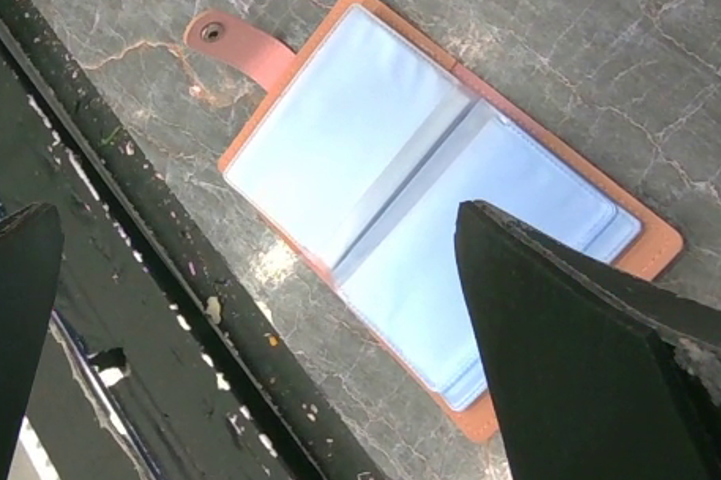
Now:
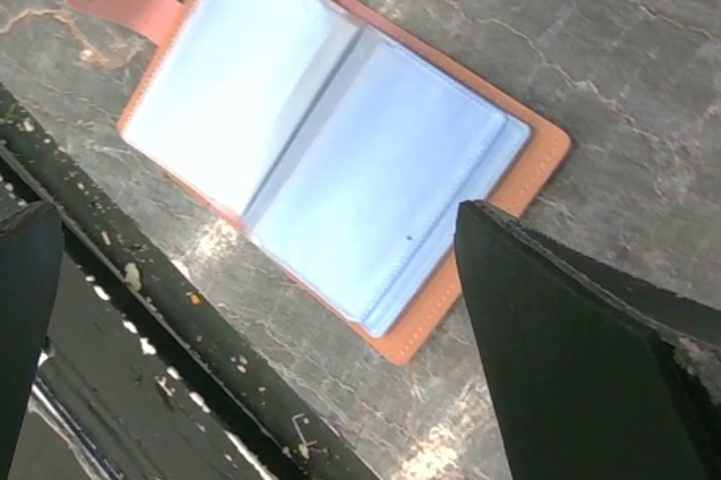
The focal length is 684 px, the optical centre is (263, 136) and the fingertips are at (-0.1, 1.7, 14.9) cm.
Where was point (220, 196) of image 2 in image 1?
[311, 247]
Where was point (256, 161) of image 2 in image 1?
[351, 219]
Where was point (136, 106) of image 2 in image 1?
[240, 149]
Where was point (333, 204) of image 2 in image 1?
[426, 275]
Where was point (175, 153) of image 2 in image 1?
[273, 199]
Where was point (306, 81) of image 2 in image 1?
[411, 147]
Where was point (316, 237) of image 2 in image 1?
[405, 304]
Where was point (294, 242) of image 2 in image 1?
[381, 303]
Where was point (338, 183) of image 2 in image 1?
[433, 256]
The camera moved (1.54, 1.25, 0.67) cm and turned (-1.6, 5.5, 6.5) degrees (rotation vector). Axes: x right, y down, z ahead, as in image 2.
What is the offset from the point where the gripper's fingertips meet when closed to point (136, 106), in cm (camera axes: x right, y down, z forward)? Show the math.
Match in image 1: (240, 149)
Lens distortion: small
Corrected for the turn = (240, 149) rotated by (1.6, -5.5, -6.5) degrees = (175, 136)
Disparity in x = 175 − 136 = 39 px
Pixels from centre = 175 − 263 = -88 px
Depth = (focal length × move right − pixels from centre × move ahead) ÷ disparity = (684 × 1.54 − (-88) × 0.67) ÷ 39 = (1053.36 − (-58.96)) ÷ 39 = 1112.32 ÷ 39 = 28.5 cm
Right of the camera = (x − centre x) × depth ÷ focal length = (136 − 263) × 28.5 ÷ 684 = -5.3 cm
Down from the camera = (y − centre y) × depth ÷ focal length = (106 − 136) × 28.5 ÷ 684 = -1.2 cm
From the fingertips = (right, down, depth) − fingertips = (-5.3, -1.2, 28.5) − (-0.1, 1.7, 14.9) = (-5.2, -2.9, 13.6) cm
Between the fingers? no
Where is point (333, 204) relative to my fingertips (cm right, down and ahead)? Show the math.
Match in image 1: (426, 275)
Lens distortion: small
Corrected for the turn = (426, 275) rotated by (1.6, -5.5, -6.5) degrees = (371, 238)
Disparity in x = 371 − 333 = 38 px
Pixels from centre = 371 − 263 = 108 px
Depth = (focal length × move right − pixels from centre × move ahead) ÷ disparity = (684 × 1.54 − 108 × 0.67) ÷ 38 = (1053.36 − 72.36) ÷ 38 = 981 ÷ 38 = 25.8 cm
Right of the camera = (x − centre x) × depth ÷ focal length = (333 − 263) × 25.8 ÷ 684 = 2.6 cm
Down from the camera = (y − centre y) × depth ÷ focal length = (204 − 136) × 25.8 ÷ 684 = 2.6 cm
From the fingertips = (right, down, depth) − fingertips = (2.6, 2.6, 25.8) − (-0.1, 1.7, 14.9) = (2.7, 0.9, 10.9) cm
Between the fingers? no
